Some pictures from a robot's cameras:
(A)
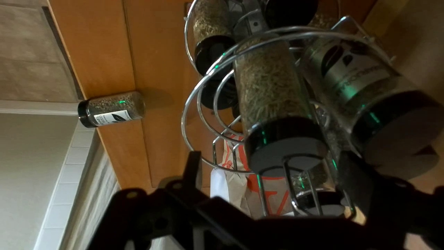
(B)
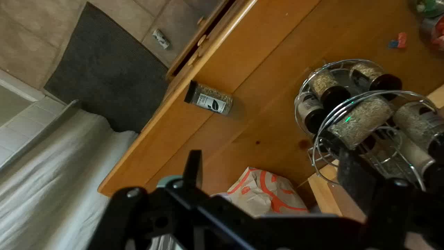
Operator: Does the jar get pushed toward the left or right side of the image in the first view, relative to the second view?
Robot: Left.
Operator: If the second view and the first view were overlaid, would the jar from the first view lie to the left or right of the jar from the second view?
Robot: Left.
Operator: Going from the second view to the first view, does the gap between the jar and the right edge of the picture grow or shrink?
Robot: Grow.
